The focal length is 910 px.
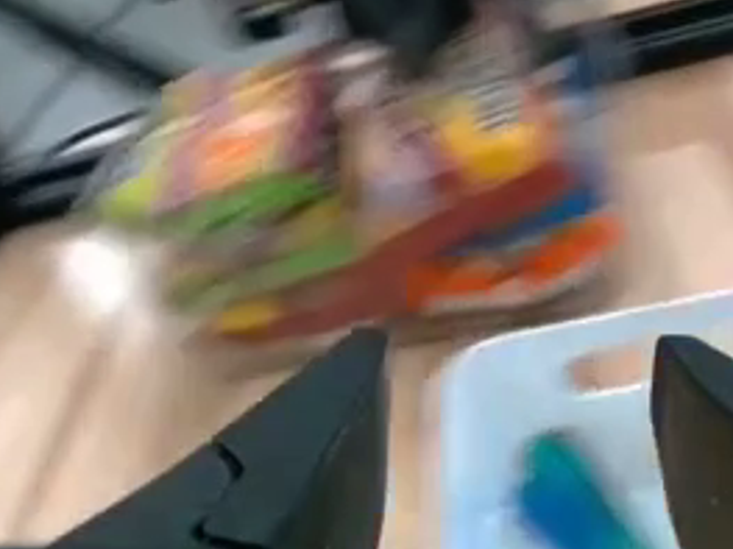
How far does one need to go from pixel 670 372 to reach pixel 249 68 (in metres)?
0.405

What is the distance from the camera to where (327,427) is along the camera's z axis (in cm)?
7.9

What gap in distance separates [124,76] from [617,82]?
338 mm

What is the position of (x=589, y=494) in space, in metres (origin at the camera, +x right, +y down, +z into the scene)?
(0.077, 0.076, 0.312)

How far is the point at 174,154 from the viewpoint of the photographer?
0.430 m

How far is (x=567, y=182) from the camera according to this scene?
0.390 metres

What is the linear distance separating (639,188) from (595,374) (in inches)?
6.29

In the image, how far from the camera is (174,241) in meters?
0.421

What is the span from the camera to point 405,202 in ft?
1.321

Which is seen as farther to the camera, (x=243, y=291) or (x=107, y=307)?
(x=107, y=307)

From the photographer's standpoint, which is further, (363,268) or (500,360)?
(363,268)

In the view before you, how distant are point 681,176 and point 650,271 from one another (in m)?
0.087

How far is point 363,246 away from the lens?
41.6cm

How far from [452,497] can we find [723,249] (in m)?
0.230

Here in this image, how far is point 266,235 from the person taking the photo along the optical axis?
16.29 inches

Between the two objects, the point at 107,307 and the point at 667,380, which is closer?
the point at 667,380

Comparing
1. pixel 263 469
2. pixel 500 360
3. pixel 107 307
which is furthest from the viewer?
pixel 107 307

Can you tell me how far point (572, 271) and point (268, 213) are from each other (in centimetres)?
14.2

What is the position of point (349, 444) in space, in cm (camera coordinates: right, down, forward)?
(-0.1, 1.5, 8.0)

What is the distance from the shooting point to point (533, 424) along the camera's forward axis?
31.7 centimetres

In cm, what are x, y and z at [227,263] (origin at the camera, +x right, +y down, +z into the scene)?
(-6.3, -0.6, 42.7)

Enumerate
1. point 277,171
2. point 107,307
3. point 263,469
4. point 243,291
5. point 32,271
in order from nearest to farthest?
point 263,469, point 277,171, point 243,291, point 107,307, point 32,271

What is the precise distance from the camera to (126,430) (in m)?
0.464
